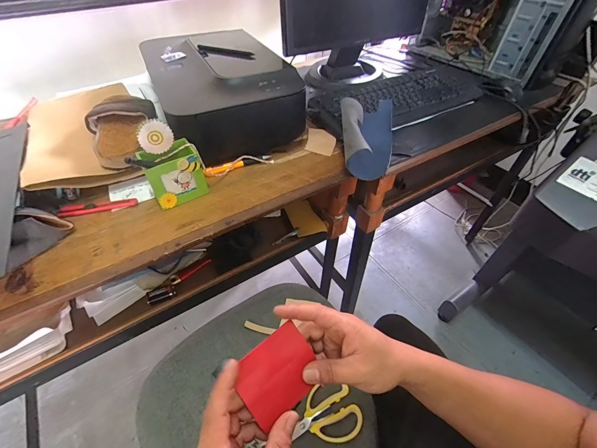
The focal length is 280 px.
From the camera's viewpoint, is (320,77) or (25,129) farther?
(320,77)

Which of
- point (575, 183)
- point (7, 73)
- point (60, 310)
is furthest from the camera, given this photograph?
point (7, 73)

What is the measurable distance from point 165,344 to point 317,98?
3.294 feet

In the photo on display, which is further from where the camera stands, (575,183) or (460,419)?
(575,183)

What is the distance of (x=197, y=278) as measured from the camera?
1.793ft

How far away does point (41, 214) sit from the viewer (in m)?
0.390

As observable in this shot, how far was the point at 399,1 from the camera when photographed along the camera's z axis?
2.639 ft

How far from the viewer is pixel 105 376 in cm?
98.1

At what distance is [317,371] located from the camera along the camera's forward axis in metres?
0.272

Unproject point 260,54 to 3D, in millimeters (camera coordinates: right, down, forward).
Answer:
(-77, -344, 574)

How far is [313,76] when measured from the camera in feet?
2.571

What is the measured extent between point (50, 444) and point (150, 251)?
3.048ft

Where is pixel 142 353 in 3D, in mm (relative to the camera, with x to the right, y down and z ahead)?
(-562, 469, 1023)

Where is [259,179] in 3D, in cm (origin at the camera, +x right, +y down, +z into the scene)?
(-6.9, -7.8, 49.9)

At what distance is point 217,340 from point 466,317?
38.59 inches

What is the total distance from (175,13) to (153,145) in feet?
5.312

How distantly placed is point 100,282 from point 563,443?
1.783 feet

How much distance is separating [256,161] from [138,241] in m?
0.239

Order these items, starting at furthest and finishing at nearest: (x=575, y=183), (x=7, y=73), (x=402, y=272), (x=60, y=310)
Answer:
(x=7, y=73) → (x=402, y=272) → (x=575, y=183) → (x=60, y=310)

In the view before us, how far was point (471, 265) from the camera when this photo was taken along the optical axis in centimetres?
130.5

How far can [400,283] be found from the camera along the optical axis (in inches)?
48.44

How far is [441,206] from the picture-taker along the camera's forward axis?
5.262ft

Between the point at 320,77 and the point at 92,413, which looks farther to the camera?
the point at 92,413
